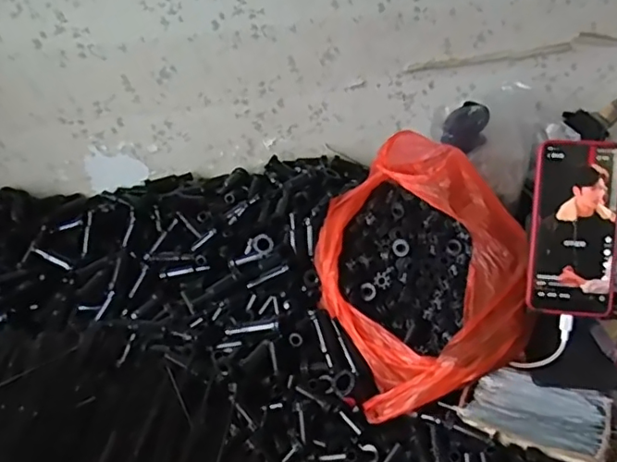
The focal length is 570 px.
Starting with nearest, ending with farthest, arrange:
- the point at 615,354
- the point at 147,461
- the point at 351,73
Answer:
the point at 147,461 < the point at 615,354 < the point at 351,73

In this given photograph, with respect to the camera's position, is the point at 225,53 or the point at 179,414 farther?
the point at 225,53

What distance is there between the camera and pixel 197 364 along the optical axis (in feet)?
1.871

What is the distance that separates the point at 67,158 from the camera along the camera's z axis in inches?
31.99

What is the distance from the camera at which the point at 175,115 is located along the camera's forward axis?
809mm

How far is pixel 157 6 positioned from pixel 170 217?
271 mm

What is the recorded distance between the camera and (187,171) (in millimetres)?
848

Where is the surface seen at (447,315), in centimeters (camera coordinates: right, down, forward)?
(14.1, 8.6, 57.3)

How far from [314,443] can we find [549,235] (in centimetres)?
29.5

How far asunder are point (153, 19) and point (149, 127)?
0.146m

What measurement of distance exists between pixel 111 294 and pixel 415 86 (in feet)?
1.674

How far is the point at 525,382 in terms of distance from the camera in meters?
0.551

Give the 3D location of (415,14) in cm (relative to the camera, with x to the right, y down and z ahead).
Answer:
(14.9, -30.1, 78.7)

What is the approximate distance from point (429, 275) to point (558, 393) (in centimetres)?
17.1

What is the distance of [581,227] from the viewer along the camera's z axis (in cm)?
53.2

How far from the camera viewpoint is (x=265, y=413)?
0.521m

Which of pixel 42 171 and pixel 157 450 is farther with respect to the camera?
pixel 42 171

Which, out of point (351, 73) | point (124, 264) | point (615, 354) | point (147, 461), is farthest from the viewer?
point (351, 73)

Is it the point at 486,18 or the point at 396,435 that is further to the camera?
the point at 486,18

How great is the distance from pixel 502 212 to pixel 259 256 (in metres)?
0.289

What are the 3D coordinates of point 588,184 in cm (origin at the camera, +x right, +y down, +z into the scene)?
(26.6, -4.4, 53.2)

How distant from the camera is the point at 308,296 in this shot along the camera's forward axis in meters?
0.632

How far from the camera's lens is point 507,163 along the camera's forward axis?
78.2cm
